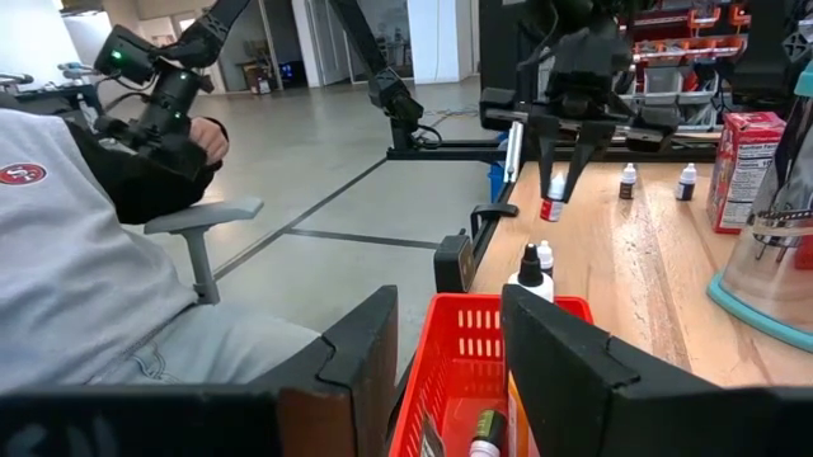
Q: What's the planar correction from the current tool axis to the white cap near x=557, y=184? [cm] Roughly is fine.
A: Right: 13 centimeters, then down: 4 centimeters.
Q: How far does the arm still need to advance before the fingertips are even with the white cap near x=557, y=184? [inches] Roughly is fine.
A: About 11 inches.
